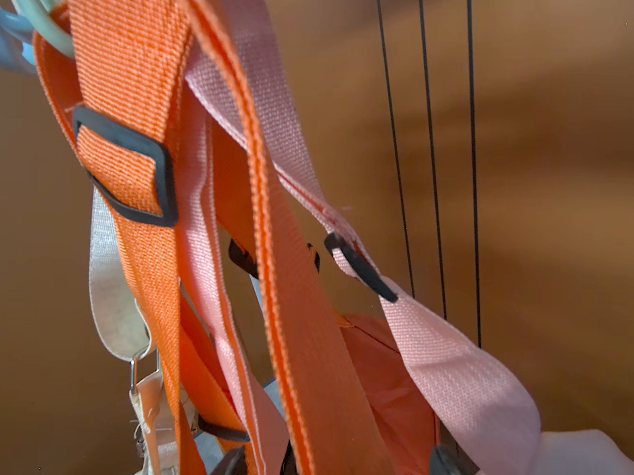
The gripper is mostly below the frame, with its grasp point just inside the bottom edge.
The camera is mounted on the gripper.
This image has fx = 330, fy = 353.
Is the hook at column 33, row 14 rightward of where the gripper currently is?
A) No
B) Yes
A
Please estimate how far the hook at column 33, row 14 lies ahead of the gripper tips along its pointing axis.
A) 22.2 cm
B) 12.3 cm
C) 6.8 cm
C
